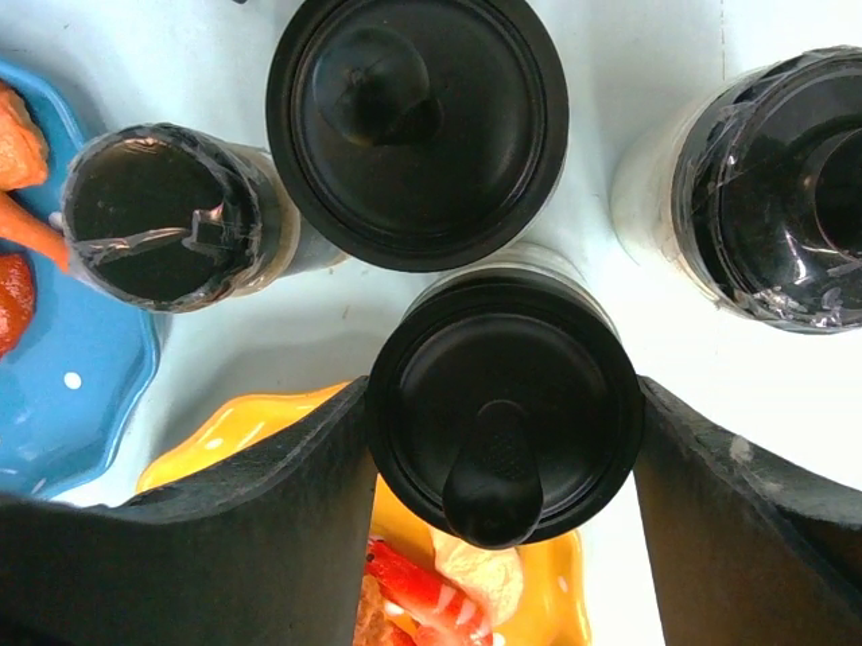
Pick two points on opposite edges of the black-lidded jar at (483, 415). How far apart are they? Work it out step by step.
True size ≈ 5.9 cm
Opposite edges: (380, 469), (620, 345)
Size in pixels = √((620 - 380)² + (469 - 345)²) = 270 px
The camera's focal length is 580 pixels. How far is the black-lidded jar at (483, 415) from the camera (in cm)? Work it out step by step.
Depth = focal length · true size / size in pixels = 580 · 5.9 / 270 = 12.7 cm
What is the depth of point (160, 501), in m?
0.071
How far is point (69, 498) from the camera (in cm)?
25.6
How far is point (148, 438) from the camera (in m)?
0.248
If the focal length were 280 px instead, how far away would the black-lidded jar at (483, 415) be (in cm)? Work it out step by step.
Depth = focal length · true size / size in pixels = 280 · 5.9 / 270 = 6.1 cm
